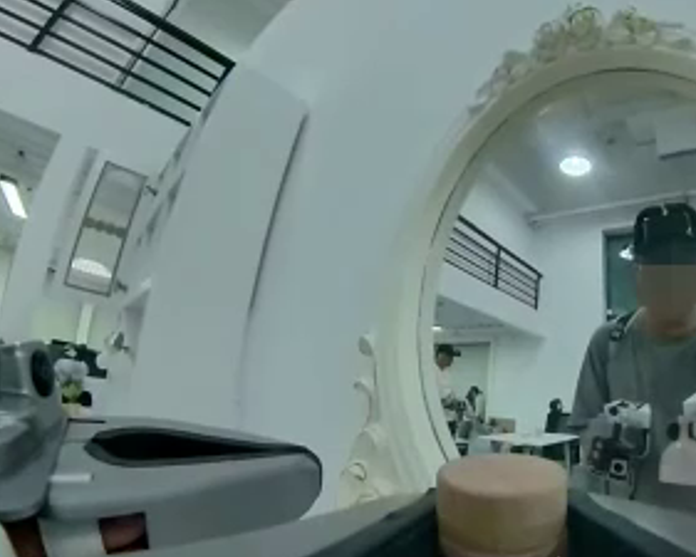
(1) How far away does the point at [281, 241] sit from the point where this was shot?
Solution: Depth: 99.0 centimeters.
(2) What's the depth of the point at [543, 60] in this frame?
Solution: The depth is 41.2 centimeters.
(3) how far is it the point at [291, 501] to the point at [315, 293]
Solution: 63.1 centimeters
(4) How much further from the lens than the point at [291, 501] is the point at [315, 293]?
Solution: Something like 62.8 centimeters.
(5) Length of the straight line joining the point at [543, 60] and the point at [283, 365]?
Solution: My estimate is 72.0 centimeters.
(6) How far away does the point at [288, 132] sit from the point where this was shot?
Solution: About 114.0 centimeters from the camera.
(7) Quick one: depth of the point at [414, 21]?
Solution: Roughly 82.6 centimeters.
